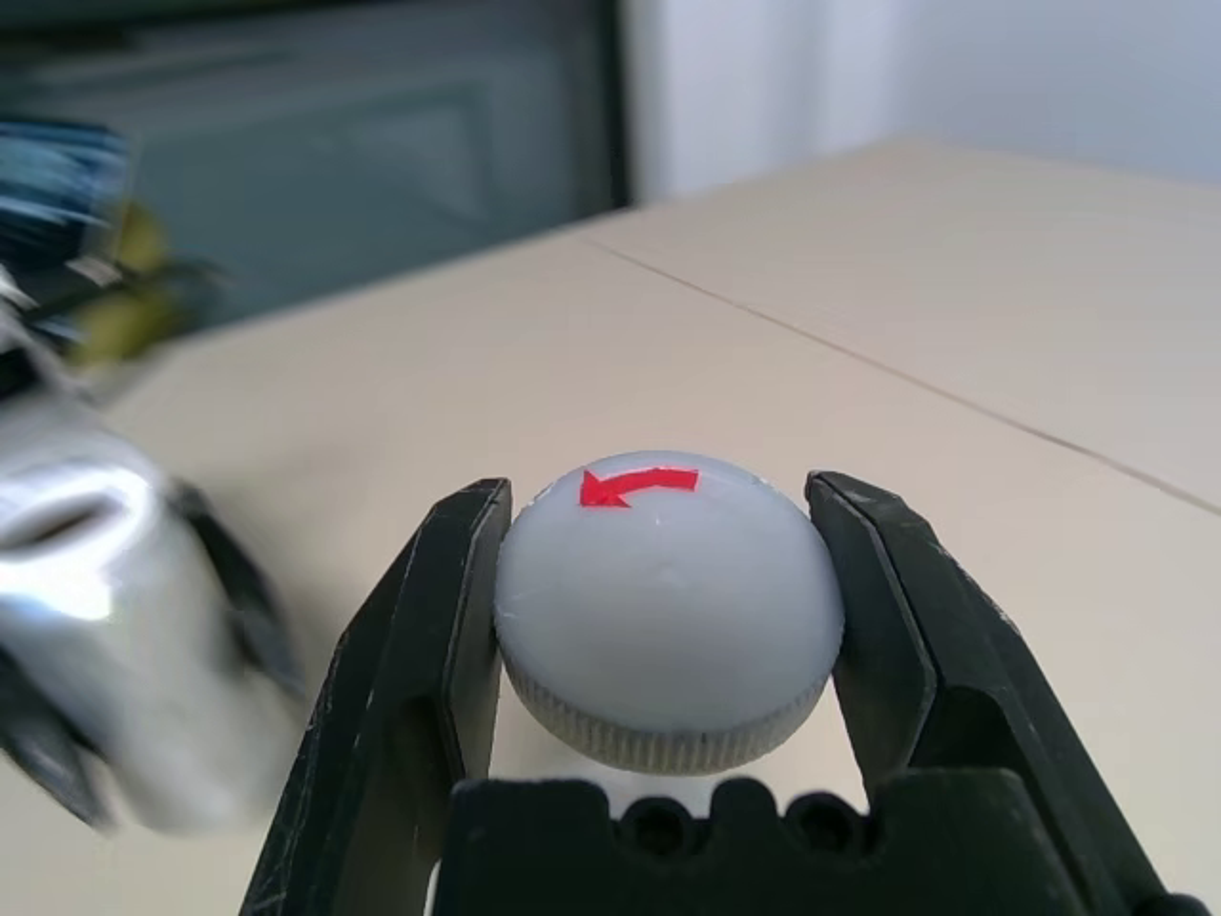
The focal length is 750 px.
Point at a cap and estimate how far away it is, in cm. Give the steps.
Location: (668, 600)
Opposite edges: (495, 612), (842, 612)
Apparent span = 842 − 495 = 347 px
Physical span ≈ 4.9 cm
Depth = focal length × physical span ÷ apparent span = 750 × 4.9 ÷ 347 = 10.6 cm
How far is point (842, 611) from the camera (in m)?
0.107
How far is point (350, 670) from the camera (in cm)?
8.2
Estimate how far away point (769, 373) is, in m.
0.542
